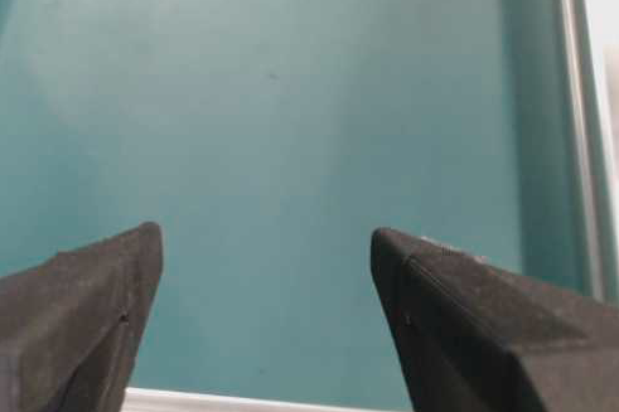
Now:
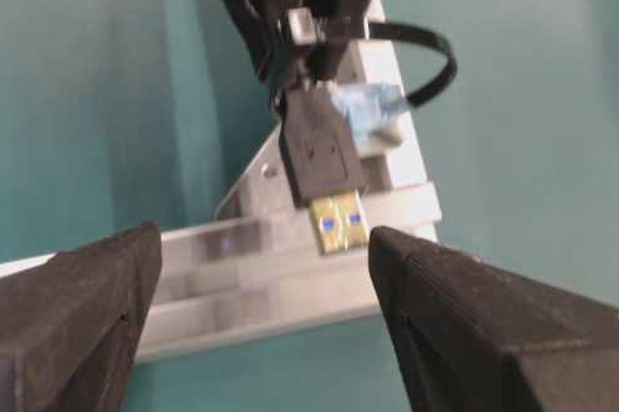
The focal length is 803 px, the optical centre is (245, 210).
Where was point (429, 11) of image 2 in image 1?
out of view
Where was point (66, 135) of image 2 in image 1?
hidden
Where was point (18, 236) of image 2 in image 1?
[341, 384]
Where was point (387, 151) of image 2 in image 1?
out of view
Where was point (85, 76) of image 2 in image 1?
hidden
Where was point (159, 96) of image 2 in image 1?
hidden
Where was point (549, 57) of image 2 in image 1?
out of view
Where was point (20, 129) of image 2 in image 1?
[358, 294]
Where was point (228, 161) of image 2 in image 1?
hidden
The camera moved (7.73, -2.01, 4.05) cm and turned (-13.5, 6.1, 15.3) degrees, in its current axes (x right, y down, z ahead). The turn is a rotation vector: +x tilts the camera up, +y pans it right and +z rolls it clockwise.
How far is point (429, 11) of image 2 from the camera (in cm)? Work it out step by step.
Same point in image 1: out of view, so can't triangulate
Depth ≈ 27.0 cm
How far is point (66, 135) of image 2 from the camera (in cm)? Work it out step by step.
Same point in image 1: hidden, so can't triangulate
Depth ≈ 25.0 cm
